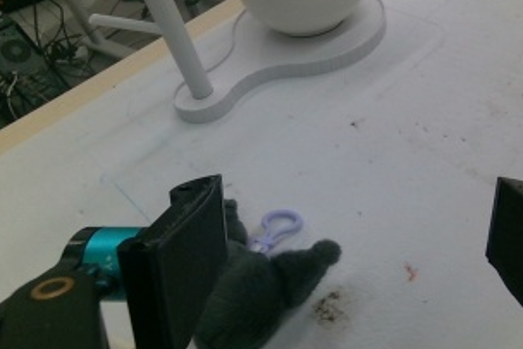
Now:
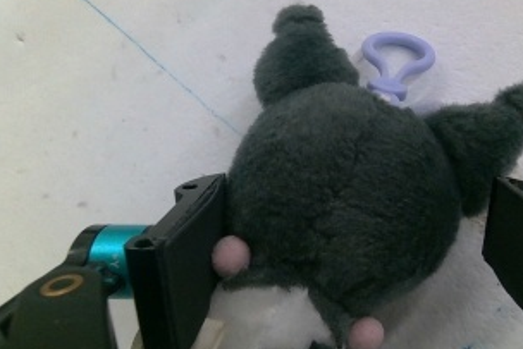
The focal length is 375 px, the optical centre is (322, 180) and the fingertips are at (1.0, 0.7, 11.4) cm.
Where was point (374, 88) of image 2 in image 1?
[257, 242]
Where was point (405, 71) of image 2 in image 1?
[279, 232]
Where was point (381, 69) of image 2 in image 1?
[266, 230]
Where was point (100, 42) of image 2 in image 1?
[124, 214]
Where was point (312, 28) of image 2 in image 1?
[229, 211]
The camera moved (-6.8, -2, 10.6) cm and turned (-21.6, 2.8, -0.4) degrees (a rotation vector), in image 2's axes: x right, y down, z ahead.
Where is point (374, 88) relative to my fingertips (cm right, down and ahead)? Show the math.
In image 1: (257, 242)
Lens distortion: small
Corrected for the turn = (257, 242) rotated by (21.6, -2.8, 0.4) degrees = (237, 98)
Shift in x = 237 - 374 = -137 px
Pixels from centre = 237 - 322 = -85 px
Depth = (focal length × move right - pixels from centre × move ahead) / shift = (375 × (-6.8) - (-85) × 10.6) / (-137) = (-2550 - (-901)) / (-137) = -1649 / (-137) = 12.0 cm
Right of the camera = (x - centre x) × depth / focal length = (374 - 322) × 12.0 / 375 = 1.7 cm
Down from the camera = (y - centre y) × depth / focal length = (88 - 180) × 12.0 / 375 = -2.9 cm
From the fingertips = (right, down, depth) - fingertips = (1.7, -2.9, 12.0) - (1.0, 0.7, 11.4) = (0.7, -3.6, 0.6) cm
Between the fingers? no
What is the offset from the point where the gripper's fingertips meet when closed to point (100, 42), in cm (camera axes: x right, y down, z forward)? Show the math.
In image 1: (124, 214)
Lens distortion: small, but the parallax is too slight for a reliable depth
Depth by eye ≈ 16.3 cm
Right of the camera = (x - centre x) × depth / focal length = (100 - 322) × 16.3 / 375 = -9.6 cm
Down from the camera = (y - centre y) × depth / focal length = (42 - 180) × 16.3 / 375 = -6.0 cm
From the fingertips = (right, down, depth) - fingertips = (-9.6, -6.0, 16.3) - (1.0, 0.7, 11.4) = (-10.6, -6.7, 4.9) cm
Between the fingers? no
